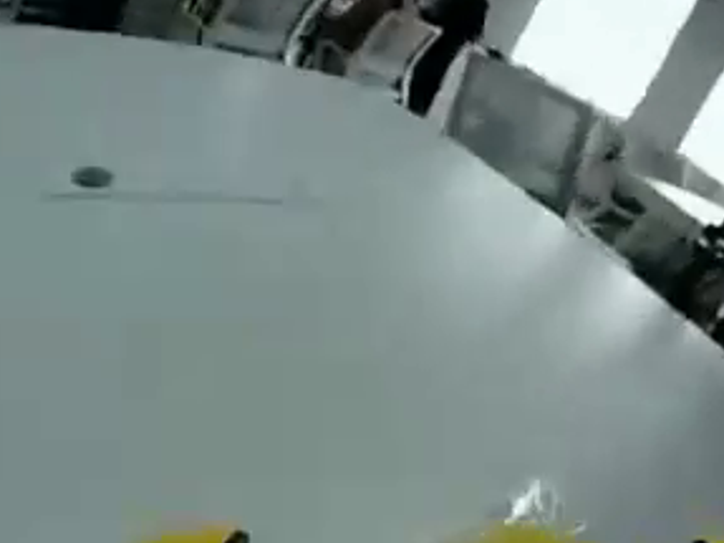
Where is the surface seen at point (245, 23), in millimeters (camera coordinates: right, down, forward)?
(-536, -1043, 2087)

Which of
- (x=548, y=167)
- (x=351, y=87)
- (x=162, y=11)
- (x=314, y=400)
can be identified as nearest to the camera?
(x=314, y=400)

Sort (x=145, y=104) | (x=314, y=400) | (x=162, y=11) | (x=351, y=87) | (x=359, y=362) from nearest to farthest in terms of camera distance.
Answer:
(x=314, y=400)
(x=359, y=362)
(x=145, y=104)
(x=351, y=87)
(x=162, y=11)

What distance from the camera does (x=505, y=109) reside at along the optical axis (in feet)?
4.239

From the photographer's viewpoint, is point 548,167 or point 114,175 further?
point 548,167

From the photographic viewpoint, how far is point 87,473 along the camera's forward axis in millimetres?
199

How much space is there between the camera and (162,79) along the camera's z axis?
2.118 feet

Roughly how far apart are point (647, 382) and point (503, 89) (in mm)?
1012

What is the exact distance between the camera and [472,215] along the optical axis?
2.071ft

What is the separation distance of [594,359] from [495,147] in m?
0.965

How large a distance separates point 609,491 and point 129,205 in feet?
1.280

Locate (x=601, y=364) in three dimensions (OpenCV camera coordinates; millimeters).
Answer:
(213, 85, 441)

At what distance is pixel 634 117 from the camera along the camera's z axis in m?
3.752

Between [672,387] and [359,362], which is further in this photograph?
[672,387]

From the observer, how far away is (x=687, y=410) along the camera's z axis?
426 millimetres

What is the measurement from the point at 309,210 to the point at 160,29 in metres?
2.571

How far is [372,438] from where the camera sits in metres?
0.280

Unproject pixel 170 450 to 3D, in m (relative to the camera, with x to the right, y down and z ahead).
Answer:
(-0.092, 0.080, 0.228)

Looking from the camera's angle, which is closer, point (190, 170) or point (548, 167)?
point (190, 170)

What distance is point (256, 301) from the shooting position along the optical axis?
0.343m

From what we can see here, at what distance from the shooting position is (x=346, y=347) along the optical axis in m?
0.339

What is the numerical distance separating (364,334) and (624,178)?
6.494 ft

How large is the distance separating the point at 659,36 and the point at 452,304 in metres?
4.280
